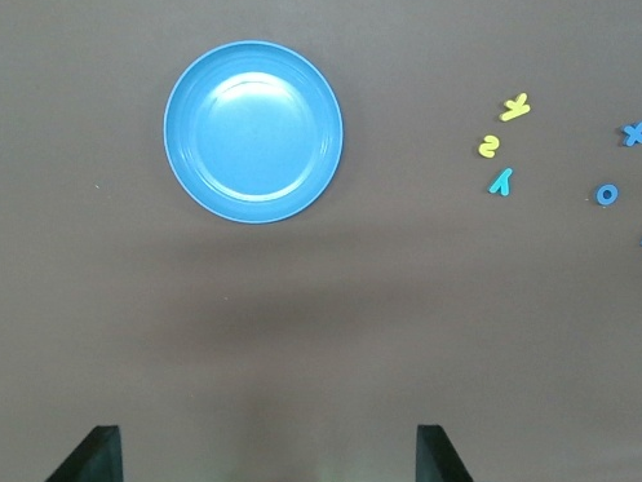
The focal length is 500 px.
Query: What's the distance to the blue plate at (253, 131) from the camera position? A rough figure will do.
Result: Maybe 57 centimetres.
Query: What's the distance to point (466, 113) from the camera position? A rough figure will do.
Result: Maybe 58 centimetres.
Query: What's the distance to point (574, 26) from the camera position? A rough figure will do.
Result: Maybe 57 centimetres.
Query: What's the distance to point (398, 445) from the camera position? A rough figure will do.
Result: Maybe 69 centimetres.
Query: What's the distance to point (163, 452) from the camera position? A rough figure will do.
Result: Maybe 67 centimetres.
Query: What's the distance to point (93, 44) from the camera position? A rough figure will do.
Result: Maybe 54 centimetres.
